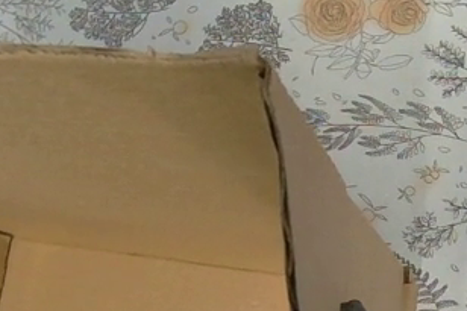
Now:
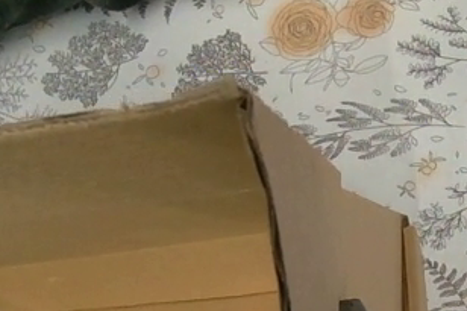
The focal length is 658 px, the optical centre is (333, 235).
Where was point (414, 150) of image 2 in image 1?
[420, 157]
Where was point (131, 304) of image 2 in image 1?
[124, 254]
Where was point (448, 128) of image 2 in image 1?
[457, 141]
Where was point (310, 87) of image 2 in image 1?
[331, 73]
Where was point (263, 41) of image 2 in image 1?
[293, 17]
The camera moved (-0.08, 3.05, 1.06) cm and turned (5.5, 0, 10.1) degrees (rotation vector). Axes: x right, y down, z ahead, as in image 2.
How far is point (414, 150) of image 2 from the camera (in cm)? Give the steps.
In image 1: (420, 157)
Lens distortion: small
With the camera's turn undone = (420, 157) rotated by (-5.5, 0, -10.1) degrees = (410, 206)
Disparity in y = 206 - 150 = 56 px
Pixels from centre = 206 - 235 = -29 px
Depth = (focal length × move down - pixels from centre × move ahead) / disparity = (658 × 3.05 - (-29) × 1.06) / 56 = (2006.9 - (-30.74)) / 56 = 2037.64 / 56 = 36.4 cm
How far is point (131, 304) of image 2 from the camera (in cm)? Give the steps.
In image 1: (124, 254)
Lens distortion: small
With the camera's turn undone = (124, 254) rotated by (-5.5, 0, -10.1) degrees = (134, 354)
Disparity in y = 354 - 304 = 50 px
Pixels from centre = 354 - 235 = 119 px
Depth = (focal length × move down - pixels from centre × move ahead) / disparity = (658 × 3.05 - 119 × 1.06) / 50 = (2006.9 - 126.14) / 50 = 1880.76 / 50 = 37.6 cm
